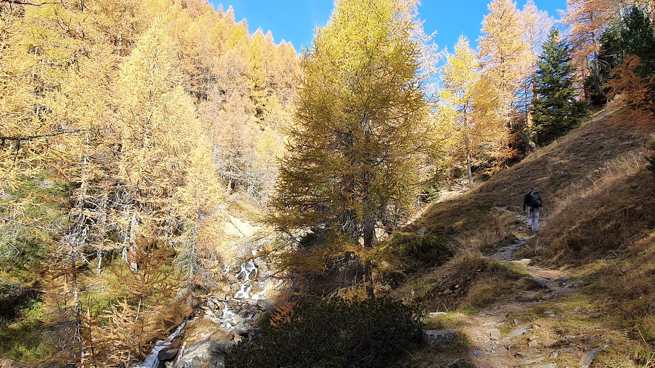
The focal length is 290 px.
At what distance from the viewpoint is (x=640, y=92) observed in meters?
7.45

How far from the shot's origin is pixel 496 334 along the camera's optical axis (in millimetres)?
4387

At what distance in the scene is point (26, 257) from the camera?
11.6 m

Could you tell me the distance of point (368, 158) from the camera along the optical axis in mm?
7250

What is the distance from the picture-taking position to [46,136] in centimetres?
320

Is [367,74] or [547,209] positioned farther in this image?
[547,209]

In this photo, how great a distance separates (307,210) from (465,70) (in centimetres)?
1413

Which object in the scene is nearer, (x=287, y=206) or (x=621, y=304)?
(x=621, y=304)

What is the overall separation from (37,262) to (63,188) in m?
3.40

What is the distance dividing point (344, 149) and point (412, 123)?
75.1 inches

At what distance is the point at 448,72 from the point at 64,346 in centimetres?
2047

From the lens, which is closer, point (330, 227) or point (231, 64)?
point (330, 227)

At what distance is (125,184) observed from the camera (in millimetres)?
13258

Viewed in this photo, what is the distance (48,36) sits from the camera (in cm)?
1496

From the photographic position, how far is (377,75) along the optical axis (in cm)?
793

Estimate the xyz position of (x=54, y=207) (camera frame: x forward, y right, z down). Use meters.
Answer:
(12.73, -11.99, 1.02)

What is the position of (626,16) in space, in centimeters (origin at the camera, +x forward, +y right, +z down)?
(1424, 1470, -824)

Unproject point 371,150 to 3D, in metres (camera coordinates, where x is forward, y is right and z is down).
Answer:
(7.28, 1.11, -0.85)

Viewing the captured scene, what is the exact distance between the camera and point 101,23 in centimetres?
1630

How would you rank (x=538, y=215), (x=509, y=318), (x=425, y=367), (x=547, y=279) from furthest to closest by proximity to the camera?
(x=538, y=215), (x=547, y=279), (x=509, y=318), (x=425, y=367)

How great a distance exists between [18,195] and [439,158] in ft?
51.7

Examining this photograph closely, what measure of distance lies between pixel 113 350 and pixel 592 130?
23948 mm

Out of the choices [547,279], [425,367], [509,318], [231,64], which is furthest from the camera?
[231,64]
